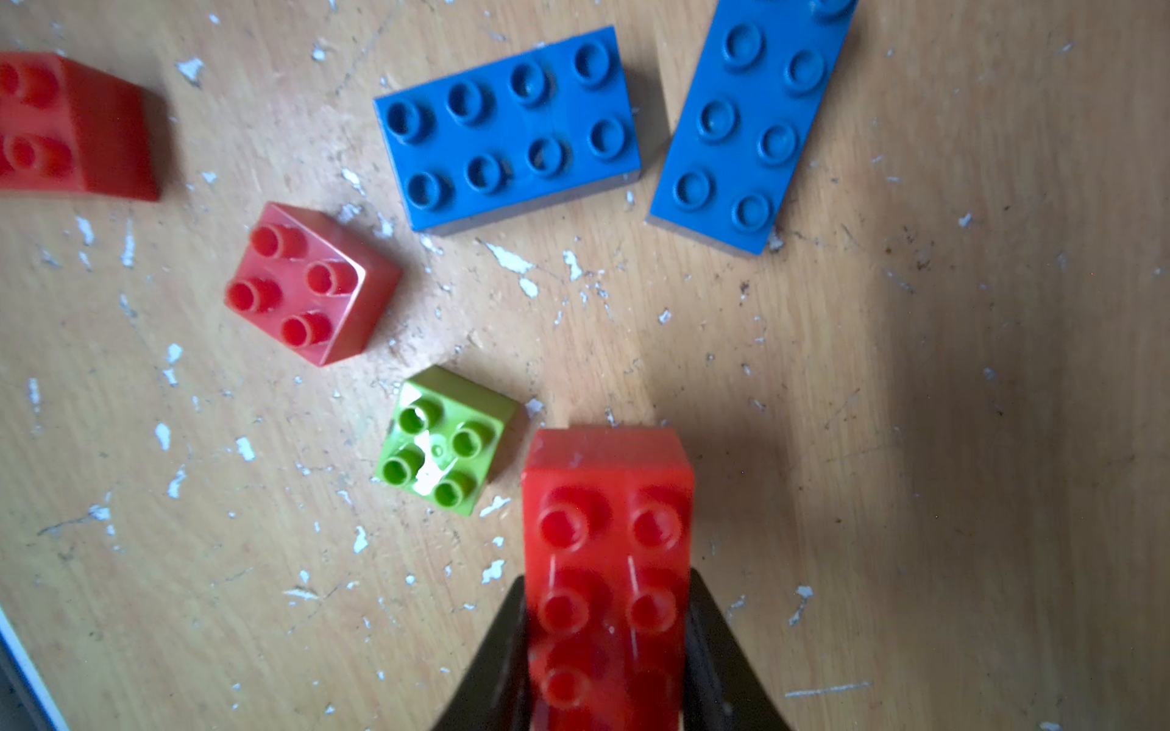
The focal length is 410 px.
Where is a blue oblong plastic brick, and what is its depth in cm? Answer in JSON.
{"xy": [509, 138], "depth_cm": 10.4}
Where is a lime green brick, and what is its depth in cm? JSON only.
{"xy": [453, 417], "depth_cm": 12.0}
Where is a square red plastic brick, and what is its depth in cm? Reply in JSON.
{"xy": [311, 287], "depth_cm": 10.9}
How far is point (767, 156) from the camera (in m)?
0.099
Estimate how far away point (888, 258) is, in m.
0.125
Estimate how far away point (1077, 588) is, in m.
0.144
